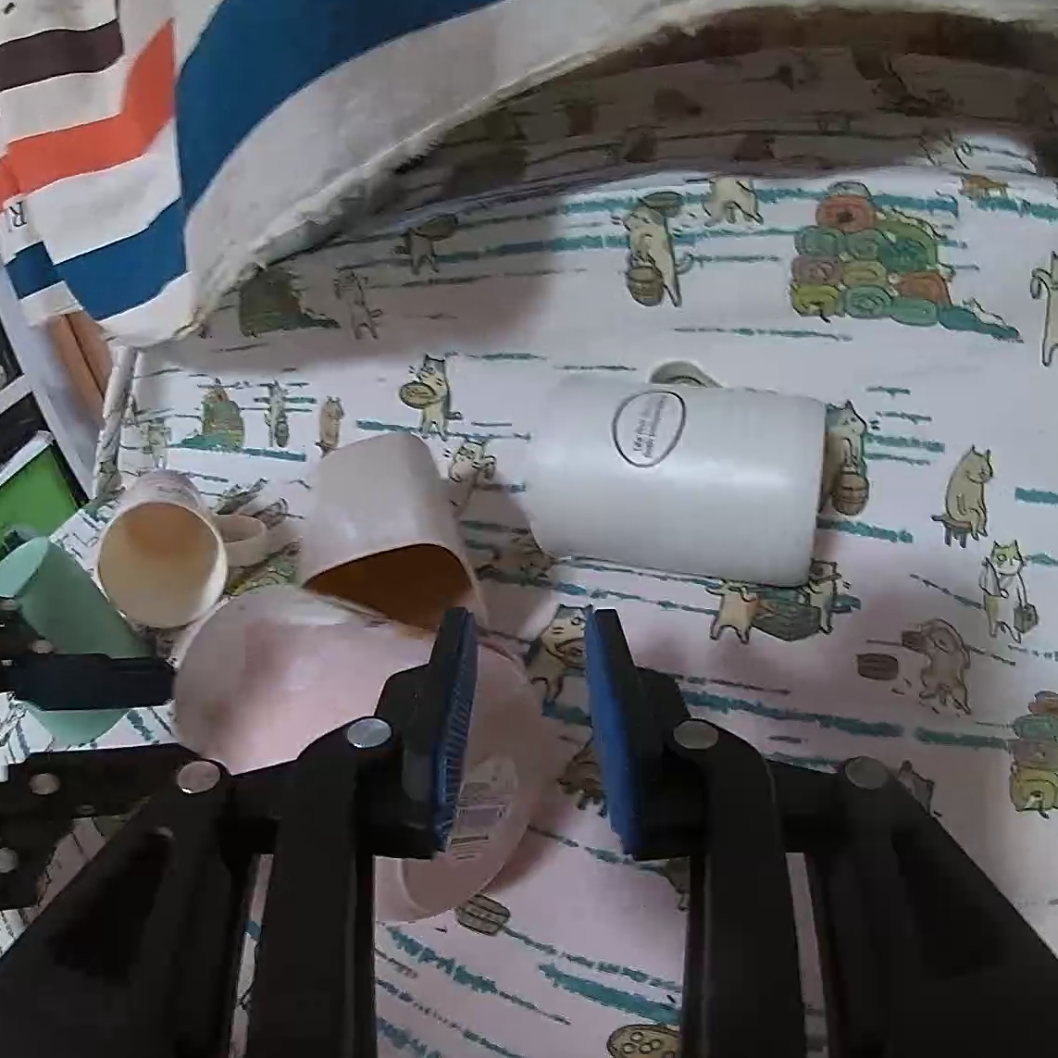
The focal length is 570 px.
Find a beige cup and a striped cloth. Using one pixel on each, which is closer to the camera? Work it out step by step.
Beige cup: pixel (379, 541), depth ≈ 19.5 cm
Striped cloth: pixel (200, 53), depth ≈ 16.4 cm
Compare the depths: 16.4 < 19.5
Answer: striped cloth
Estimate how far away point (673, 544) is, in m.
0.207
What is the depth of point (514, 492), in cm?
31.5
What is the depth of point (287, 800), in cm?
6.1
